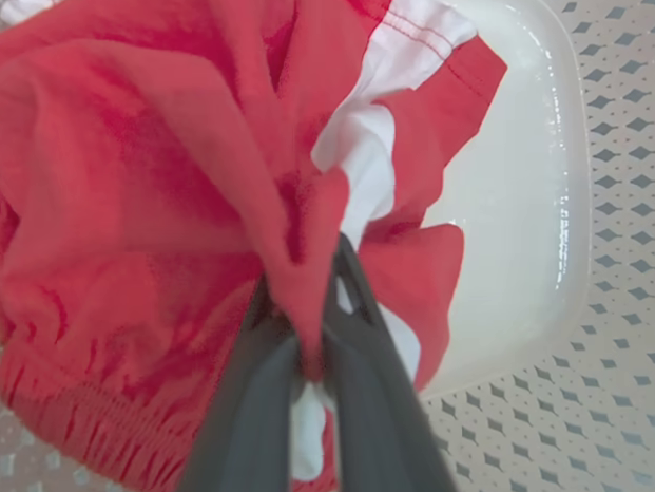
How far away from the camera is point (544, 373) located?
0.237 metres

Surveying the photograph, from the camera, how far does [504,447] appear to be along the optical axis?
201 mm

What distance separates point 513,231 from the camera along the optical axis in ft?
0.829

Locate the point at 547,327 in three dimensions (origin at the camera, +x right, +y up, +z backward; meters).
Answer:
(0.108, -0.039, -0.253)

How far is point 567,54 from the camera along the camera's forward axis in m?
0.238

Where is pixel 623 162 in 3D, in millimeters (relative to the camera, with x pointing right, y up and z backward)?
(135, 38, -230)

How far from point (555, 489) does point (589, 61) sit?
0.596 ft

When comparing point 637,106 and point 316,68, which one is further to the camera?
point 637,106

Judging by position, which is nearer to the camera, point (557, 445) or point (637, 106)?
point (557, 445)

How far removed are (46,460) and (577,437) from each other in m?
0.184

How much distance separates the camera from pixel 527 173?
0.251 meters

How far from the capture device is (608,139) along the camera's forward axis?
0.770 ft

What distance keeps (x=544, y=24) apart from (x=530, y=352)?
0.156m

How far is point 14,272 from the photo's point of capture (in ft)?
0.438

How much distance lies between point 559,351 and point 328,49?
0.180 meters

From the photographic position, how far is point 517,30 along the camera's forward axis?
0.239 metres

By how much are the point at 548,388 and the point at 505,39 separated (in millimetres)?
161

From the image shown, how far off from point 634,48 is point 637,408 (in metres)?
0.148

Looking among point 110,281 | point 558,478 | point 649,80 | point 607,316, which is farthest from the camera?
point 607,316

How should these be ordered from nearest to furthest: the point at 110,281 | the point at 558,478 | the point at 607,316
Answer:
the point at 110,281
the point at 558,478
the point at 607,316

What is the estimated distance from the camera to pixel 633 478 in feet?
0.577

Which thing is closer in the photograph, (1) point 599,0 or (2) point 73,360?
(2) point 73,360

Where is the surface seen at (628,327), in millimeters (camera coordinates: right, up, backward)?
(132, -36, -227)
